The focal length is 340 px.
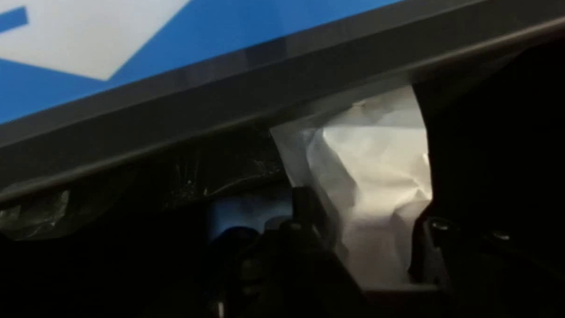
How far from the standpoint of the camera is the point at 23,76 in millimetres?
115

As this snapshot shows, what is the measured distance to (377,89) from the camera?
11.4cm

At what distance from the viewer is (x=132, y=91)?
11.2 centimetres

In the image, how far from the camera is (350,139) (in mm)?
130

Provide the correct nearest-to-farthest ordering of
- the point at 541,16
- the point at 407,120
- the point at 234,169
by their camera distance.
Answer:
1. the point at 541,16
2. the point at 407,120
3. the point at 234,169

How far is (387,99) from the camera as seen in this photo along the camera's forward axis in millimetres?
135

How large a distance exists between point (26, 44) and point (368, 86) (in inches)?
4.49

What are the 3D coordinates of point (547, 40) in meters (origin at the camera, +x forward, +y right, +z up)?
(0.110, 0.085, 0.038)

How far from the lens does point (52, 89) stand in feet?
0.373

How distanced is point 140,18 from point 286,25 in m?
0.048

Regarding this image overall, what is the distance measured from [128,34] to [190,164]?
0.403 meters

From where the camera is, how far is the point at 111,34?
0.114m

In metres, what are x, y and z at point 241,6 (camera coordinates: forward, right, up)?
(0.112, -0.013, 0.049)

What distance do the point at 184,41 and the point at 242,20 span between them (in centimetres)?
2.0

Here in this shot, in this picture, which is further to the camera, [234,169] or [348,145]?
[234,169]

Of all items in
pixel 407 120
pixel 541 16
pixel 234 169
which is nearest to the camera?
pixel 541 16

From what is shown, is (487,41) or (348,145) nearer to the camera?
(487,41)

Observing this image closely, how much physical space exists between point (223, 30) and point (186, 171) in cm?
41.5

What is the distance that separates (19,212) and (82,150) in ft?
0.656

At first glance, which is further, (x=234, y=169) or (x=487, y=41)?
(x=234, y=169)

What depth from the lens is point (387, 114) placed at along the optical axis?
0.438ft

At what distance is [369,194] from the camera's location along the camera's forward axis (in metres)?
0.125

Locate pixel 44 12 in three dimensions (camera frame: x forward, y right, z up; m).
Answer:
(0.117, -0.080, 0.050)
